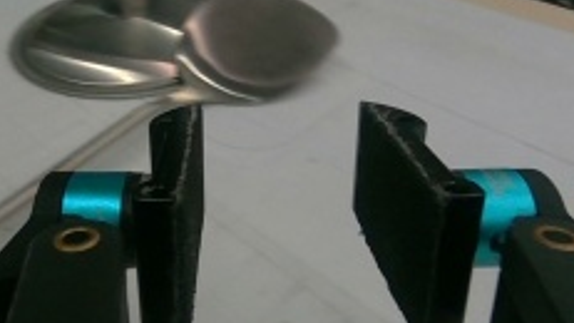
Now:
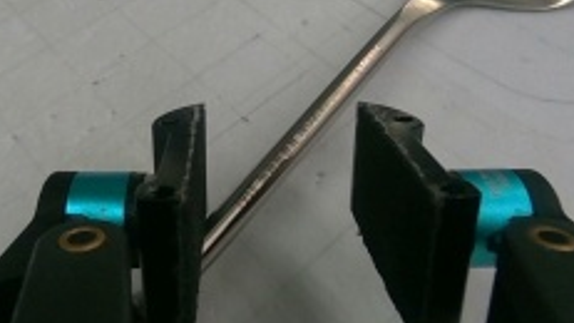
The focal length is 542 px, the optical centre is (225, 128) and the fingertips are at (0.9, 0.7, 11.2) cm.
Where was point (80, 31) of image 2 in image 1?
out of view
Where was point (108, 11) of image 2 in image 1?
out of view
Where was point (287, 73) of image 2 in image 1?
[96, 141]
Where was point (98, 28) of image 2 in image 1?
out of view
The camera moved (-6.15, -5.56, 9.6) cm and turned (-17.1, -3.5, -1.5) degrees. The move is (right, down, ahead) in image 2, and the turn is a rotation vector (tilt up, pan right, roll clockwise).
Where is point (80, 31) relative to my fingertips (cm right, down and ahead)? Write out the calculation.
In image 1: out of view, so can't triangulate
Depth ≈ 16.2 cm
Right of the camera = (x − centre x) × depth ÷ focal length = (80 − 225) × 16.2 ÷ 542 = -4.3 cm
Down from the camera = (y − centre y) × depth ÷ focal length = (31 − 128) × 16.2 ÷ 542 = -2.9 cm
From the fingertips = (right, down, depth) − fingertips = (-4.3, -2.9, 16.2) − (0.9, 0.7, 11.2) = (-5.2, -3.6, 5.0) cm
Between the fingers? no
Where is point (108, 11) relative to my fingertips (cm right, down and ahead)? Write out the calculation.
In image 1: out of view, so can't triangulate
Depth ≈ 16.7 cm
Right of the camera = (x − centre x) × depth ÷ focal length = (108 − 225) × 16.7 ÷ 542 = -3.6 cm
Down from the camera = (y − centre y) × depth ÷ focal length = (11 − 128) × 16.7 ÷ 542 = -3.6 cm
From the fingertips = (right, down, depth) − fingertips = (-3.6, -3.6, 16.7) − (0.9, 0.7, 11.2) = (-4.5, -4.3, 5.5) cm
Between the fingers? no
